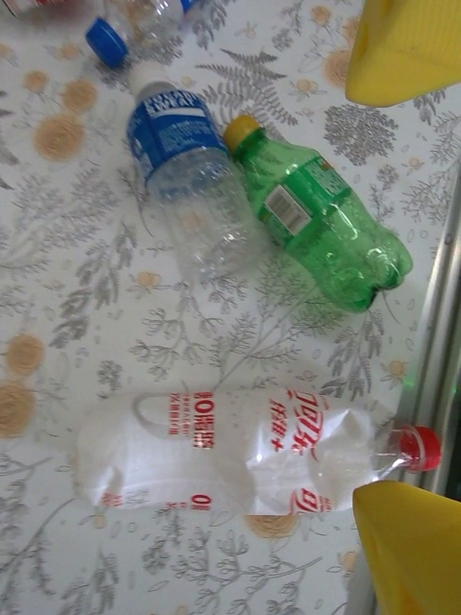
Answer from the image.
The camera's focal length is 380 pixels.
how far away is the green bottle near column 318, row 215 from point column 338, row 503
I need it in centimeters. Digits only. 18.2
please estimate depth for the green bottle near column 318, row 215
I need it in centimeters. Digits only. 23.8
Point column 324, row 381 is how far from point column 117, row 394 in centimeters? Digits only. 15.3
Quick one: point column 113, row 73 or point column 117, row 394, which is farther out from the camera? point column 113, row 73
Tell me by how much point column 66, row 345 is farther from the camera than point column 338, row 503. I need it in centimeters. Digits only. 4.4
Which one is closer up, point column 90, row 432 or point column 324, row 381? point column 90, row 432
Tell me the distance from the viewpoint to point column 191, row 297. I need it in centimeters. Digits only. 28.6
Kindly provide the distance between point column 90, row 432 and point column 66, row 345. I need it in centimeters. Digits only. 8.4
